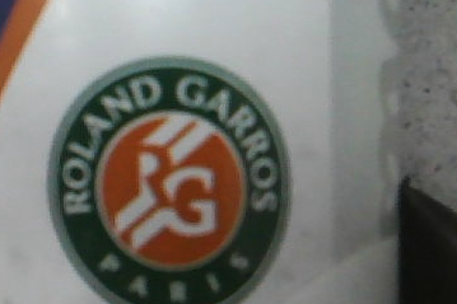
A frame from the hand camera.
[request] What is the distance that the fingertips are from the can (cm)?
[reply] The Euclidean distance from the gripper fingertips to the can is 5.6 cm.
